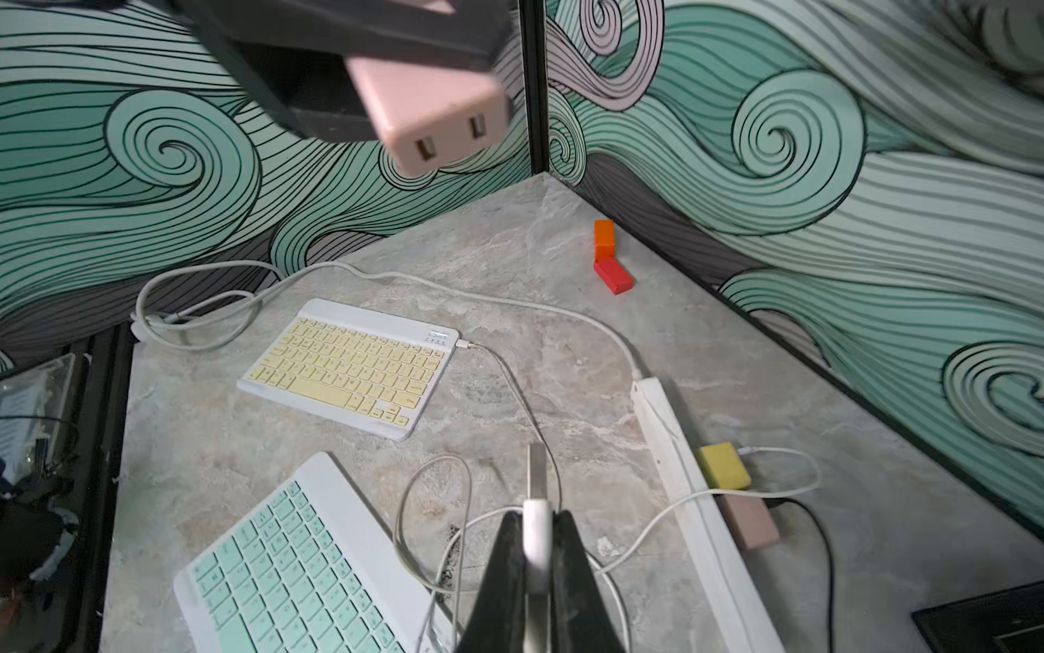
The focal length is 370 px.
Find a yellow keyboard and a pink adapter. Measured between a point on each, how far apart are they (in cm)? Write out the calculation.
Yellow keyboard: at (350, 367), depth ≈ 47.4 cm
Pink adapter: at (435, 112), depth ≈ 11.1 cm
Difference across the image ≈ 23.4 cm
Depth difference = 47.4 - 11.1 = 36.3 cm
Straight-line distance = √(difference across the image² + depth difference²) = √(23.4² + 36.3²) = 43.2 cm
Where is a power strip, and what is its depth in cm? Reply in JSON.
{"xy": [673, 445], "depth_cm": 34.3}
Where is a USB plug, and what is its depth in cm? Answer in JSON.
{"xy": [535, 470], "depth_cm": 10.4}
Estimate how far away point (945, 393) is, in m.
0.360
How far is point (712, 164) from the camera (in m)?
0.476
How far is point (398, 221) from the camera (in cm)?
70.9
